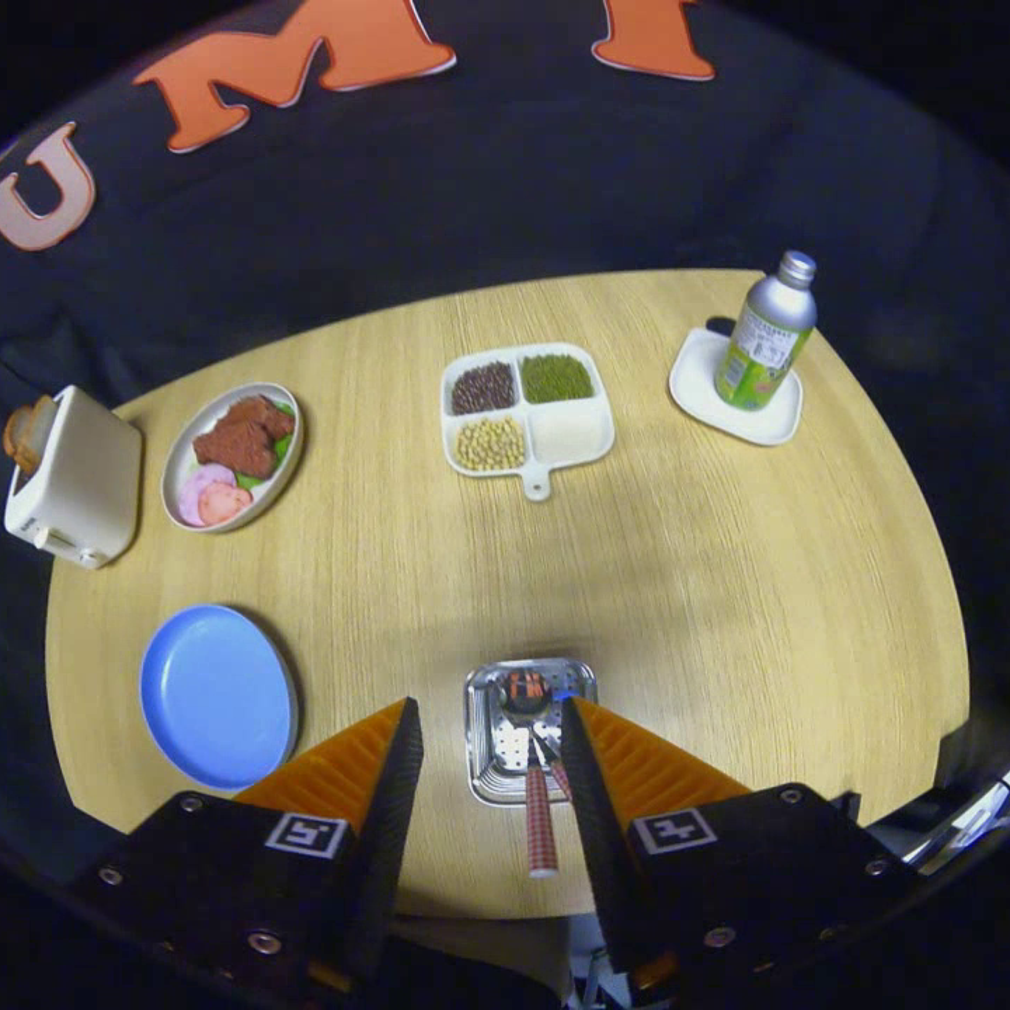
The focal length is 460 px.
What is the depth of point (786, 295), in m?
0.235
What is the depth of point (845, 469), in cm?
34.0
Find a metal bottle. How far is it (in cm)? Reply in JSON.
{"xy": [775, 327], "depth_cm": 26.1}
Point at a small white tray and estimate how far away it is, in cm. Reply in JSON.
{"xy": [568, 411], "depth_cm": 40.2}
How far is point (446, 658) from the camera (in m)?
0.342
